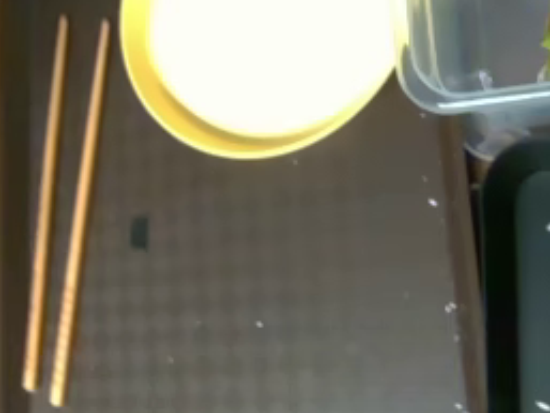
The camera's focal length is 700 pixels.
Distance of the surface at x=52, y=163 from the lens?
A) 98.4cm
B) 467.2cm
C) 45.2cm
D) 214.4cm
C) 45.2cm

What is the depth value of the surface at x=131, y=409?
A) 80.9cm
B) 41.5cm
B) 41.5cm

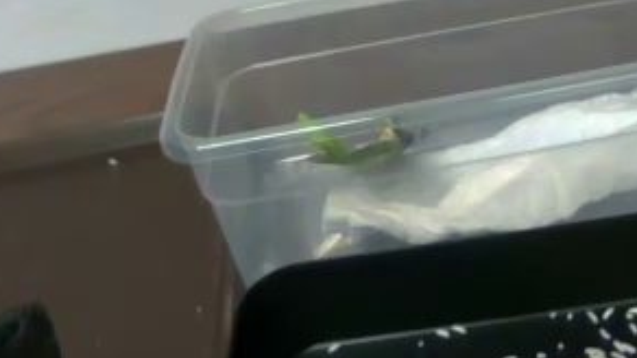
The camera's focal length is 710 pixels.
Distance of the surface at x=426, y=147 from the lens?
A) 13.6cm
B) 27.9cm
B) 27.9cm

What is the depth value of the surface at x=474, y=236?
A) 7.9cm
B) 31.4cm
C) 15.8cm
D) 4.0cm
B) 31.4cm

